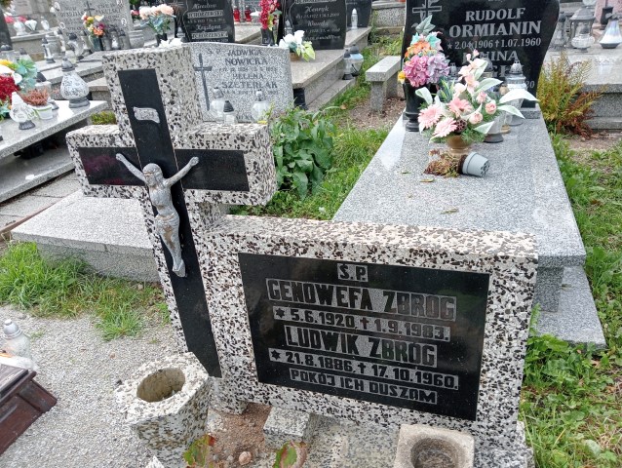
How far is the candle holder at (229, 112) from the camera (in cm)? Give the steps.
Edge pixels: (227, 100), (230, 124)
Physical size ≈ 18.7 cm
Size in pixels = √((230 - 227)² + (124 - 100)²) = 24 px
Focal length ≈ 500 px
Depth = focal length × physical size / size in pixels = 500 × 18.7 / 24 = 389.6 cm
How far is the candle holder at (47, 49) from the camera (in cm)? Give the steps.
Edge pixels: (44, 36), (52, 63)
Physical size ≈ 31.2 cm
Size in pixels = √((52 - 44)² + (63 - 36)²) = 28 px
Depth = focal length × physical size / size in pixels = 500 × 31.2 / 28 = 557.1 cm
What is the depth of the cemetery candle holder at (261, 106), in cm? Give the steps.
Edge pixels: (261, 90), (254, 121)
Physical size ≈ 24.6 cm
Size in pixels = √((261 - 254)² + (121 - 90)²) = 32 px
Depth = focal length × physical size / size in pixels = 500 × 24.6 / 32 = 384.4 cm
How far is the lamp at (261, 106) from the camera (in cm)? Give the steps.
Edge pixels: (262, 90), (254, 121)
Physical size ≈ 24.6 cm
Size in pixels = √((262 - 254)² + (121 - 90)²) = 32 px
Depth = focal length × physical size / size in pixels = 500 × 24.6 / 32 = 384.4 cm
